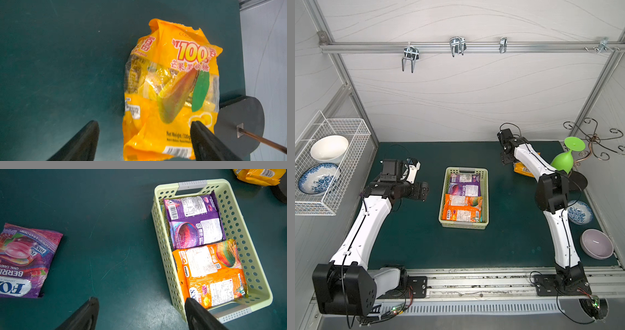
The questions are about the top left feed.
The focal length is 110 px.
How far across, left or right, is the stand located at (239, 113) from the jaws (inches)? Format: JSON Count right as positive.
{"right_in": 8.5}
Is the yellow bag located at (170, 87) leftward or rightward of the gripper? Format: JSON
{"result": "right"}
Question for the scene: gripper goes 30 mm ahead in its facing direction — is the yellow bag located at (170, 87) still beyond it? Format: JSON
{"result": true}
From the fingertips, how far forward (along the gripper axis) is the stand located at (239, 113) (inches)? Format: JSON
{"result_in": 4.7}
